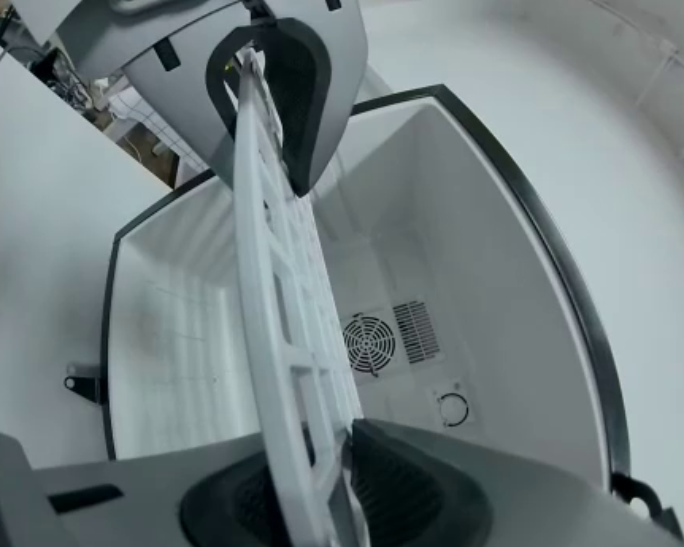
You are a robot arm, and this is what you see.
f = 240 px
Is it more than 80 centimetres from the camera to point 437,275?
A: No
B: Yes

A

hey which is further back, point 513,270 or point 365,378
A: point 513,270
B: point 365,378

B

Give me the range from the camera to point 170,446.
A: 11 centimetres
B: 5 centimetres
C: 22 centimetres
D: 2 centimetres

C

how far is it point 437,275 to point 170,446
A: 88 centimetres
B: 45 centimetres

B

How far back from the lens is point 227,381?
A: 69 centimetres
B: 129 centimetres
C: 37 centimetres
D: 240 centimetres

C

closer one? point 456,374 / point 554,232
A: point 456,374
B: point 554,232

B

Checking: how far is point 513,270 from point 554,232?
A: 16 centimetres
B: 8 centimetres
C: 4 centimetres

C

